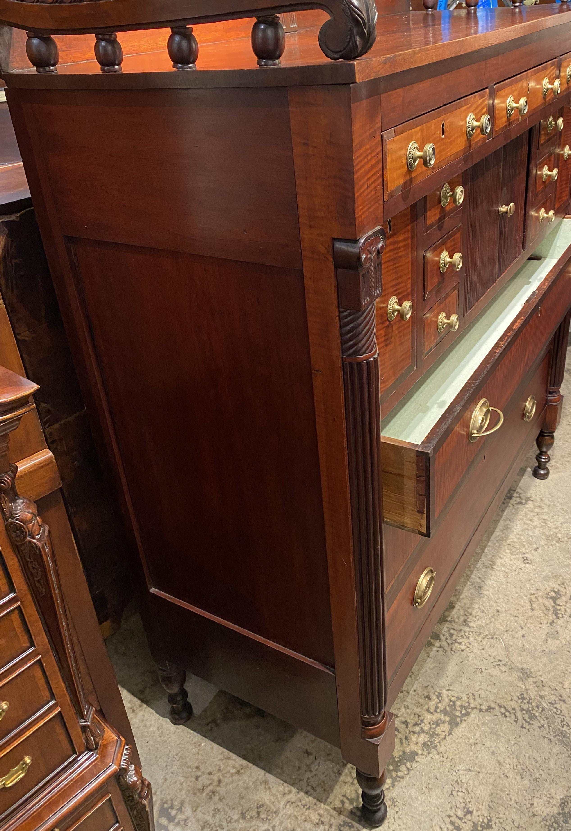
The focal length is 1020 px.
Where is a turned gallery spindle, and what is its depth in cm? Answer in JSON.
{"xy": [268, 41], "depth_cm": 136.1}
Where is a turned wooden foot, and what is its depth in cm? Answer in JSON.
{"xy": [175, 692], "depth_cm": 227.8}
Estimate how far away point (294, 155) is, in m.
1.42
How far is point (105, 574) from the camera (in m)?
2.44
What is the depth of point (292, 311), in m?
1.56
